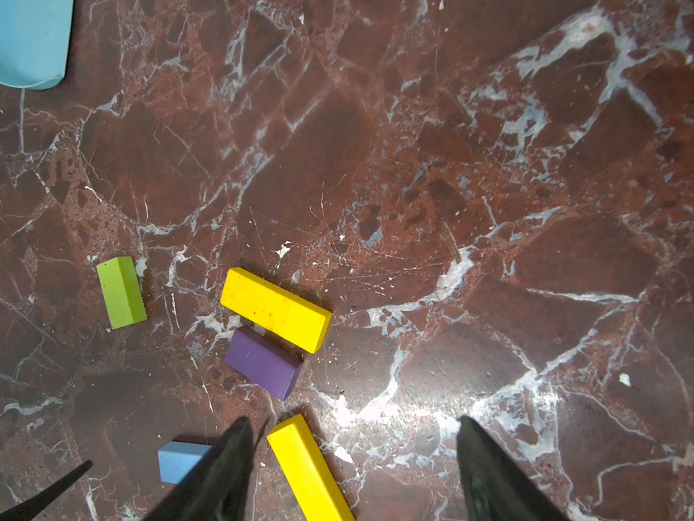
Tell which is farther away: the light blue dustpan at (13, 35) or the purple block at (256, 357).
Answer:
It would be the light blue dustpan.
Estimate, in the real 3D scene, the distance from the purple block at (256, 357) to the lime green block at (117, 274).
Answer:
Best guess: 0.159 m.
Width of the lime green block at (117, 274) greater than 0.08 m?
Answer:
No
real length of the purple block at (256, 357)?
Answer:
Around 0.063 m, longest side.
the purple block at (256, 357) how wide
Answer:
Around 0.034 m, I'd say.
